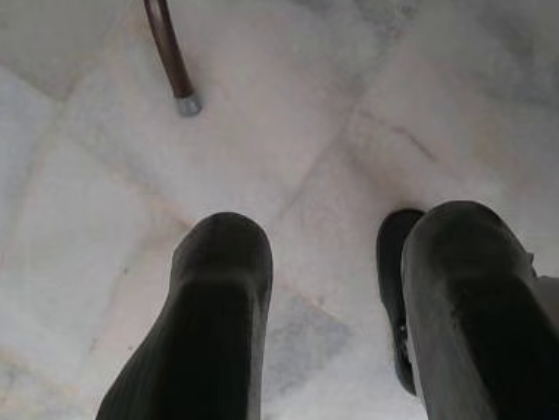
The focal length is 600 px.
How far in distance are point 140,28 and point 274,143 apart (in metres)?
0.178

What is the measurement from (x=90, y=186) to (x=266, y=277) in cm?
57.0

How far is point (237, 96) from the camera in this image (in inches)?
23.74

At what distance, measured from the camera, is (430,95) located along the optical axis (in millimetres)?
583

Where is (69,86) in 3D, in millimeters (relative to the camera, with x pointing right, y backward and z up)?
(-215, -623, 127)

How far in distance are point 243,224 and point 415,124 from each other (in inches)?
20.29

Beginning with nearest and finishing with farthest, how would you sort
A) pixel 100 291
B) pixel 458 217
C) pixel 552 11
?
pixel 458 217, pixel 552 11, pixel 100 291

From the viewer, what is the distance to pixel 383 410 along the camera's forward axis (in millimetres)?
598

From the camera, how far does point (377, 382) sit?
0.597 m

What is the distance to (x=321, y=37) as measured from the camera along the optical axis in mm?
593

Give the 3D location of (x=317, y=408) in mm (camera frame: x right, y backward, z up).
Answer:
(38, -606, -201)

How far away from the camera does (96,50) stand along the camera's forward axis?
61.7 centimetres

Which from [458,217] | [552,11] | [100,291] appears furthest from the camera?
[100,291]

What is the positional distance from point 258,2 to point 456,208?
21.49 inches

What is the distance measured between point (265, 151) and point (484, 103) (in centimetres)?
21.8

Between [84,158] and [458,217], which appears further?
[84,158]

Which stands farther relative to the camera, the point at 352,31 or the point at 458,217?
the point at 352,31

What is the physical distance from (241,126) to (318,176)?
9.1 cm

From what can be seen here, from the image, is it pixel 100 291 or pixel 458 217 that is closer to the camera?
pixel 458 217

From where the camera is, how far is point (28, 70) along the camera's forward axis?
0.629 metres

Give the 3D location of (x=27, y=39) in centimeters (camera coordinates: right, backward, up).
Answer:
(-26.0, -62.7, 17.6)

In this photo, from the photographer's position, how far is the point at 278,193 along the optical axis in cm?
60.3

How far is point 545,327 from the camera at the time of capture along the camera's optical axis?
66 mm
